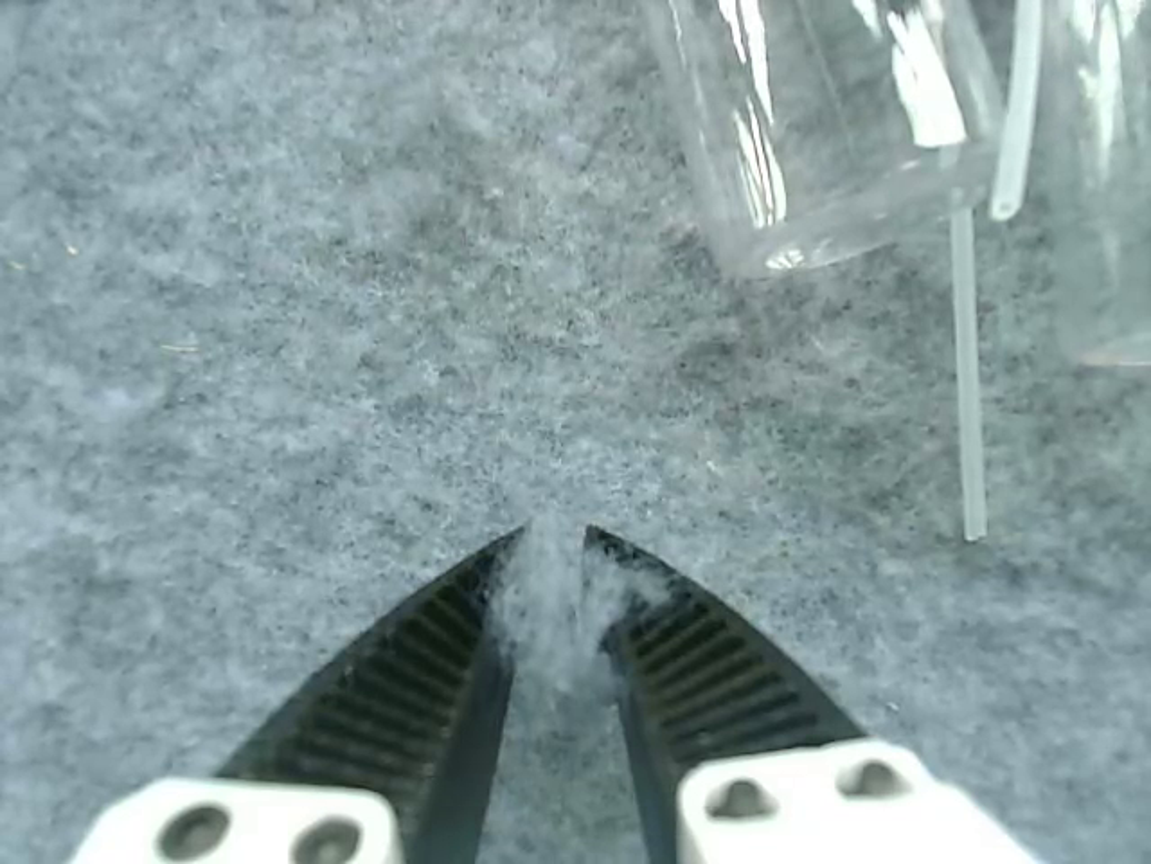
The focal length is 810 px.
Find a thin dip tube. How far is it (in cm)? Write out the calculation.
Position in the image: (968, 360)
Edge pixels: (960, 209), (975, 540)
Size in pixels = √((975 − 960)² + (540 − 209)²) = 331 px
Actual size ≈ 5.5 cm
Distance from the camera = focal length × actual size ÷ size in pixels = 810 × 5.5 ÷ 331 = 13.5 cm
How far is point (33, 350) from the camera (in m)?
0.142
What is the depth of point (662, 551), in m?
0.135
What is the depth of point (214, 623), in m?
0.138
